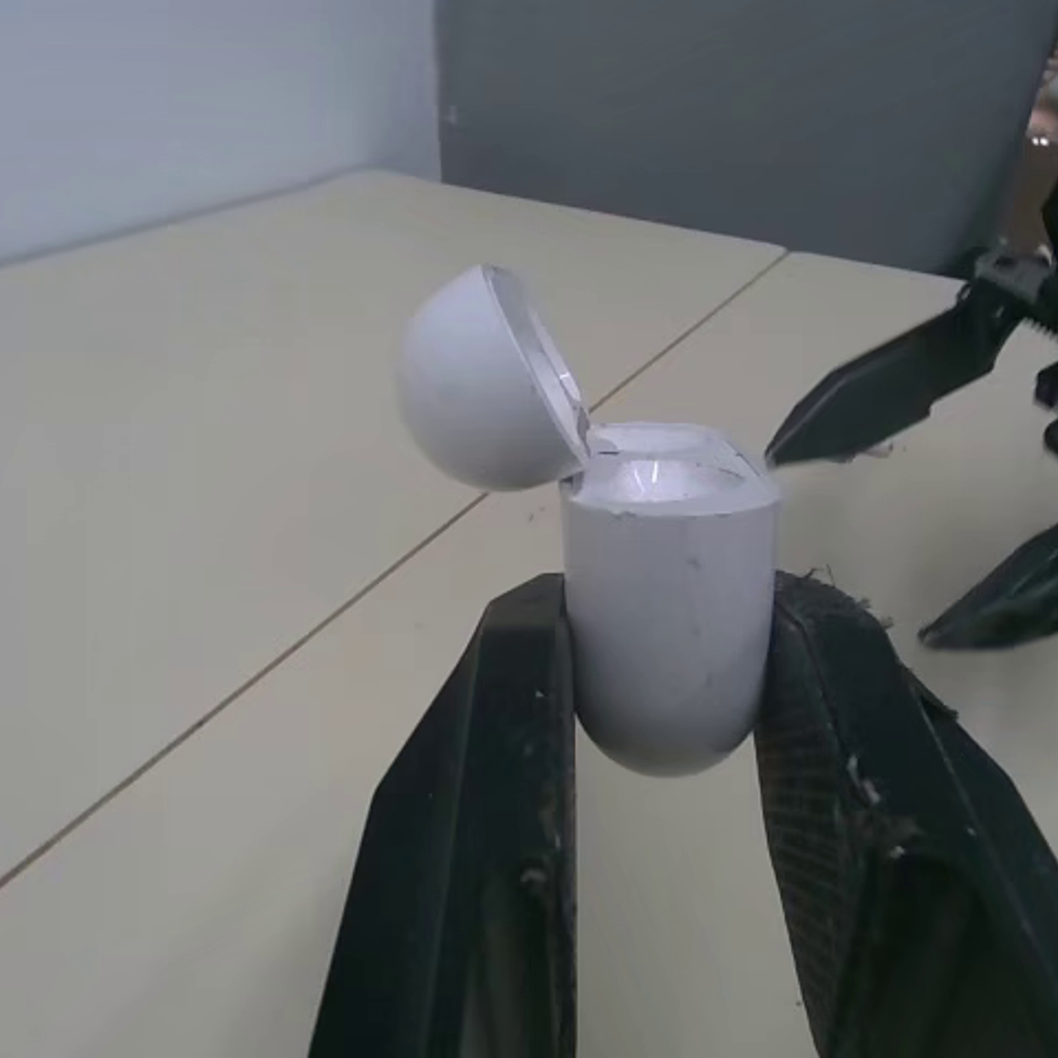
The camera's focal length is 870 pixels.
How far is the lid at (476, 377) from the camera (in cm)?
8.2
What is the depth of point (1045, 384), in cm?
21.5
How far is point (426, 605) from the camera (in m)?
0.269
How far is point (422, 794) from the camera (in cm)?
6.4
